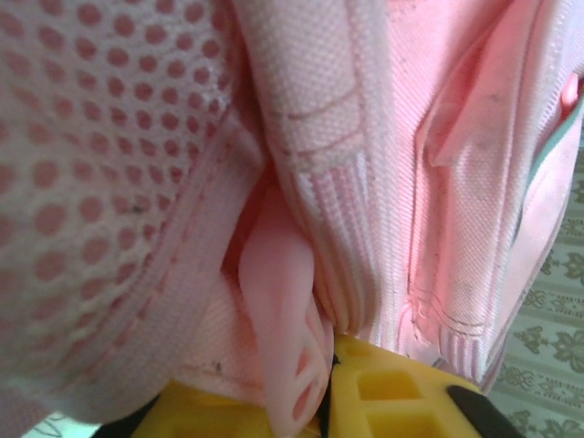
Q: Which one is deeper in the image, the spot at pixel (468, 182) or the spot at pixel (293, 101)? Reply in plain English.
A: Ranking the spot at pixel (293, 101) and the spot at pixel (468, 182) by depth, the farther comes out as the spot at pixel (468, 182).
Q: depth of the spot at pixel (296, 122)
Reply in plain English.
A: The image puts the spot at pixel (296, 122) at a depth of 64 millimeters.
Q: Let me know how far beyond the spot at pixel (226, 401) the spot at pixel (469, 327) sits along the viewing direction. Reply in plain English.
A: The additional distance from the camera to the spot at pixel (469, 327), beyond the spot at pixel (226, 401), is 65 millimeters.
Q: Length of the straight line joining the spot at pixel (468, 182) and the spot at pixel (296, 122)? Reply in plain English.
A: The vector from the spot at pixel (468, 182) to the spot at pixel (296, 122) has a length of 71 millimeters.
Q: What's the depth of the spot at pixel (380, 377) in this frame? Reply in plain English.
A: The z-distance from the camera to the spot at pixel (380, 377) is 70 millimeters.
